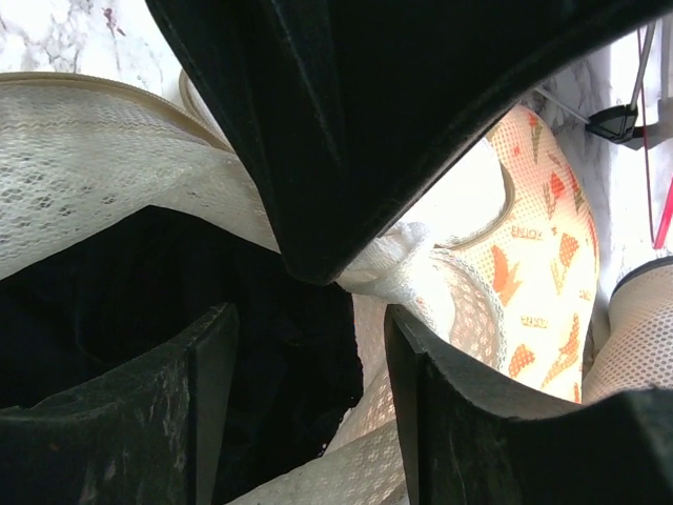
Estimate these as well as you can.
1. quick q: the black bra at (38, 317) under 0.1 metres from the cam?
No
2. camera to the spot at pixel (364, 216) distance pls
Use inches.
About 3.5 inches from the camera.
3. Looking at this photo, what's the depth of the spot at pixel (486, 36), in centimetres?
The camera is 5.7 centimetres from the spot at pixel (486, 36).
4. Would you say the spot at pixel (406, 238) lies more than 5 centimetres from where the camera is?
Yes
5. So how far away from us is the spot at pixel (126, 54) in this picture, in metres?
Looks like 0.219 metres.
